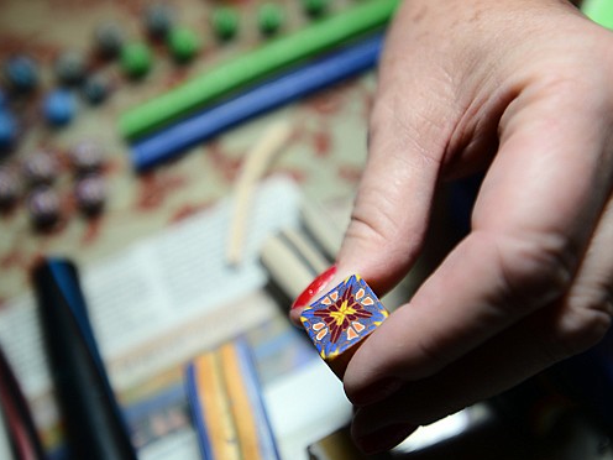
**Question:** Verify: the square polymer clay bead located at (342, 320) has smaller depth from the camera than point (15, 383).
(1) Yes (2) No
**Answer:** 1

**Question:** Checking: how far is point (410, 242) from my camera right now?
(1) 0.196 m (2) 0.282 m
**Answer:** 1

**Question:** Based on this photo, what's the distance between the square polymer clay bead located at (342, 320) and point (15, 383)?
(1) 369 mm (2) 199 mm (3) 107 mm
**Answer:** 3

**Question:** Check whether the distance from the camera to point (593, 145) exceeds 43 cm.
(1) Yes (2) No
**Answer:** 2

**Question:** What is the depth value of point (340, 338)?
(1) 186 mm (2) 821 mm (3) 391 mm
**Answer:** 1

